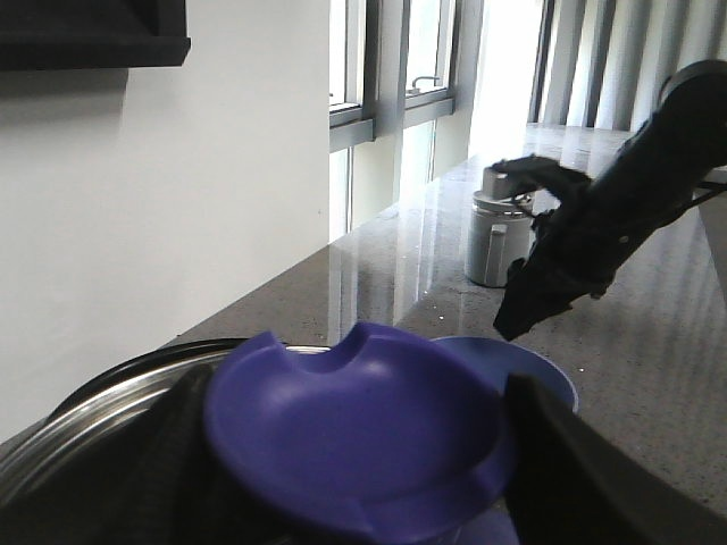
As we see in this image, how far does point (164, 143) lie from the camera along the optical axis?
1.845 feet

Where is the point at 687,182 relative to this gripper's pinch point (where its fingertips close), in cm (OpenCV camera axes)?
(22.5, -8.0, 27.6)

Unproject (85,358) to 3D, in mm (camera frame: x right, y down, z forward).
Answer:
(-259, 101, 525)

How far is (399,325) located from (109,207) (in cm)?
35.0

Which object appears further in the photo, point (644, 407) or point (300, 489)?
point (644, 407)

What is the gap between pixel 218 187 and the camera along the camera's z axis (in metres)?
0.648

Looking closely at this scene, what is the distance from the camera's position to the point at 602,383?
0.585m

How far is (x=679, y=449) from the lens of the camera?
0.495m

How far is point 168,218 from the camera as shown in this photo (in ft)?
1.922

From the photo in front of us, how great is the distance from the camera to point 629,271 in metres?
0.866

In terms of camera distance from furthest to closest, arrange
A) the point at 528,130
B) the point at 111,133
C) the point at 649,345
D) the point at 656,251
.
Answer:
the point at 528,130, the point at 656,251, the point at 649,345, the point at 111,133

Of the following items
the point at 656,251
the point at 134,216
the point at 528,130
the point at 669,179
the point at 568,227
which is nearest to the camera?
the point at 669,179

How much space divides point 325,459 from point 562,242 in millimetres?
392

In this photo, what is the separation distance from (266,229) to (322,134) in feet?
0.600

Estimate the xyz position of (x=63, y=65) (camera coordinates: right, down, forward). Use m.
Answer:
(-0.208, -0.127, 0.390)

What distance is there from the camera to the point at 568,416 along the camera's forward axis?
9.6cm

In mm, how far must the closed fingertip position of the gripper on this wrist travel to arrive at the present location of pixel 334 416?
13

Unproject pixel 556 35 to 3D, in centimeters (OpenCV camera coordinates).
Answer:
(76.8, -85.7, 226.3)

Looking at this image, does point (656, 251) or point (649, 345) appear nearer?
point (649, 345)

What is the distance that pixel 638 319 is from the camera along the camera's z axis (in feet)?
2.362

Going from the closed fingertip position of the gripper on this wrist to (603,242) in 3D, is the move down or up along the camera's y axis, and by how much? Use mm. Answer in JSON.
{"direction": "up", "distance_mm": 39}

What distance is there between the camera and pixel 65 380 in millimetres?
509

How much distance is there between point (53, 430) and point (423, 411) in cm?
22.9

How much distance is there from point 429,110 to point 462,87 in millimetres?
285

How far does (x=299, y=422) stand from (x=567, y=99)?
2.453 m

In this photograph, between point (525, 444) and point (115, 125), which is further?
point (115, 125)

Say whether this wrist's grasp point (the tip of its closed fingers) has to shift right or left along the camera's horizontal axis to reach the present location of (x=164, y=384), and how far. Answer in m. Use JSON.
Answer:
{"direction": "left", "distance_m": 0.109}
